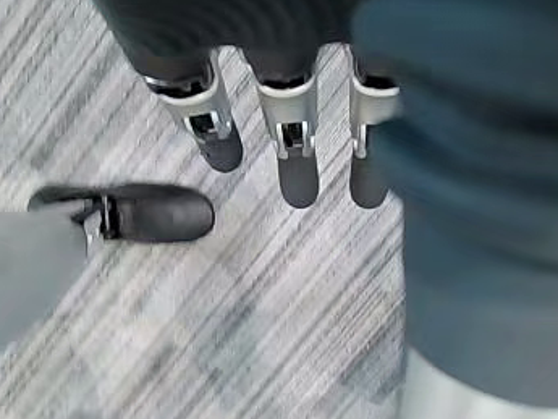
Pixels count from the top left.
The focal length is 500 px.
What depth would a depth sensor at the camera report for the spot at pixel (312, 78)?
~5.8 inches
What distance is the spot at pixel (23, 84) from the camera at?
~20.7 inches
So which is further, the spot at pixel (324, 411) or the spot at pixel (68, 254)?
the spot at pixel (324, 411)
